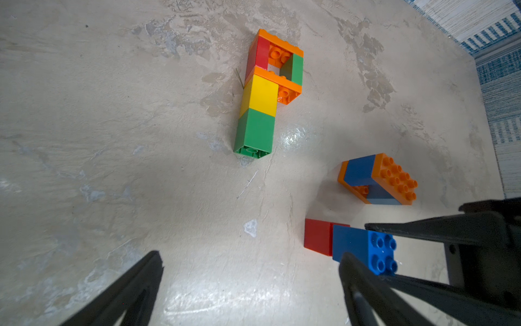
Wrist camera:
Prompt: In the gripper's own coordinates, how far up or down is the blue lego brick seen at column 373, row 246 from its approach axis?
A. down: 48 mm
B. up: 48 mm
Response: A

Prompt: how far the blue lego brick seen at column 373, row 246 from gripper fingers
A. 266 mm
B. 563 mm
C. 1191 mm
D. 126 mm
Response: D

